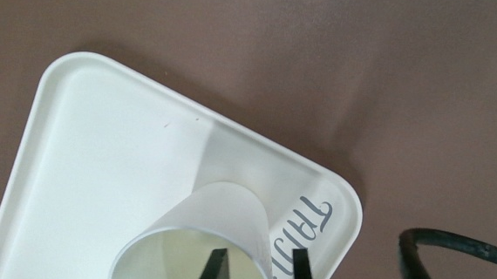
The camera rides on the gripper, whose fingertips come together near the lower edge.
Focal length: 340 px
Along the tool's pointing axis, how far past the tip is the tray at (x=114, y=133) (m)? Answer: For the fingertips to be even with the tray at (x=114, y=133), the arm must advance 0.065 m.
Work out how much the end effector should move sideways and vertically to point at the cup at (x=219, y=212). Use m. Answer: The horizontal and vertical correction to target the cup at (x=219, y=212) is 0.021 m left and 0.023 m up.
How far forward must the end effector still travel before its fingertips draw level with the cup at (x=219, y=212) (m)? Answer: For the fingertips to be even with the cup at (x=219, y=212), the arm must advance 0.012 m.
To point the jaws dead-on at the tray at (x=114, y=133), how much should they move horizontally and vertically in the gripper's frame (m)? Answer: Pointing the fingers straight at the tray at (x=114, y=133) calls for a shift of 0.098 m left and 0.059 m up.
